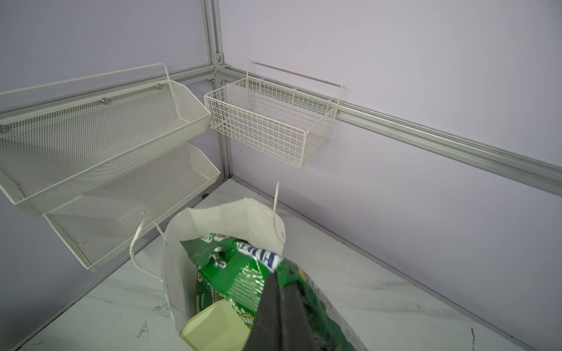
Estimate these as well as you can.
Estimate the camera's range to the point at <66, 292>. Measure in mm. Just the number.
472
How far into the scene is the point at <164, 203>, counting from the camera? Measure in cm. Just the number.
54.7
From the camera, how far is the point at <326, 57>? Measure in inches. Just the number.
16.8
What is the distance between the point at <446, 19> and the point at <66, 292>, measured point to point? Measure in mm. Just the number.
929
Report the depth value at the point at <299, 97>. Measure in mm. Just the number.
484
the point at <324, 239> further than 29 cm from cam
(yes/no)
Yes
